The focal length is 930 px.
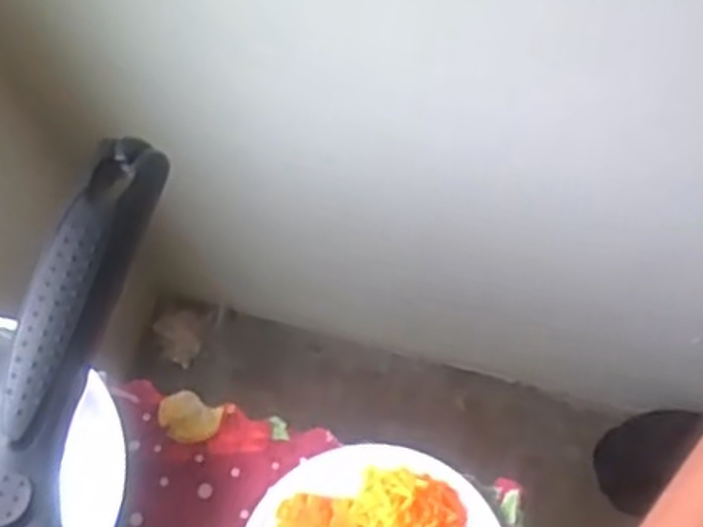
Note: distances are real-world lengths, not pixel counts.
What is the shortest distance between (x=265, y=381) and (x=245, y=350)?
0.058m

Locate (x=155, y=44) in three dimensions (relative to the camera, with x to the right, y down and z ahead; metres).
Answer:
(-0.177, -0.196, 0.860)

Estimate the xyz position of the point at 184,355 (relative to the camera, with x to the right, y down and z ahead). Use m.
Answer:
(-0.267, 0.148, 1.482)

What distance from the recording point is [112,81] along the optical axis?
922mm

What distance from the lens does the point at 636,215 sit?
0.896m

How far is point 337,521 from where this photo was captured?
0.712 m

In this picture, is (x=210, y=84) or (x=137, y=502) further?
(x=210, y=84)

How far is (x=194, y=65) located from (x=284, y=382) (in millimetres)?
712

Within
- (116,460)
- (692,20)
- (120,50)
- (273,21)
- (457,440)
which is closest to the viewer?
(692,20)

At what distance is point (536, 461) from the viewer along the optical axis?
1397 millimetres

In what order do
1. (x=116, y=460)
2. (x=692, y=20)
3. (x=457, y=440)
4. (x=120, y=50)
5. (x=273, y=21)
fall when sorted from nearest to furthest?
(x=692, y=20) < (x=116, y=460) < (x=273, y=21) < (x=120, y=50) < (x=457, y=440)

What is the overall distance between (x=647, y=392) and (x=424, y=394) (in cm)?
34.0

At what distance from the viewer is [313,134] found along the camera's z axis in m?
0.914

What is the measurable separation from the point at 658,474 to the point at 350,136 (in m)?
0.705

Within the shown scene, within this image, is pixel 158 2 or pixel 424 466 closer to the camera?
pixel 424 466

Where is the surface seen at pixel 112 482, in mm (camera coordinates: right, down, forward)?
(-181, 166, 692)

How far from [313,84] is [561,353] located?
24.33 inches

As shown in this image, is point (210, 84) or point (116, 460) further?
point (210, 84)

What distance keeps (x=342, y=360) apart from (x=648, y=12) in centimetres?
92.9

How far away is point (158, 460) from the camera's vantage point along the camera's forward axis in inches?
29.76

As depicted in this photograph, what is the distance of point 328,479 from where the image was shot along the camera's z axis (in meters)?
0.717

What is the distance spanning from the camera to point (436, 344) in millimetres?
1372

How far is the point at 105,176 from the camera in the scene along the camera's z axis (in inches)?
14.49
